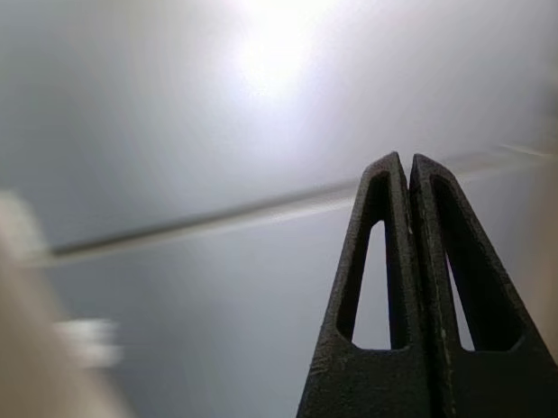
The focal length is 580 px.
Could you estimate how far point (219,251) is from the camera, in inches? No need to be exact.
29 inches

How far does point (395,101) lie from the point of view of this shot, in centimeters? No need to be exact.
65 centimeters

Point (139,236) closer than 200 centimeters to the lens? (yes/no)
yes

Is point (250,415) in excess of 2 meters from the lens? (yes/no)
no

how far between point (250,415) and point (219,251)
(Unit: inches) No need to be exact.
14 inches

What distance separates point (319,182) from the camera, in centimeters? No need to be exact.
71 centimeters

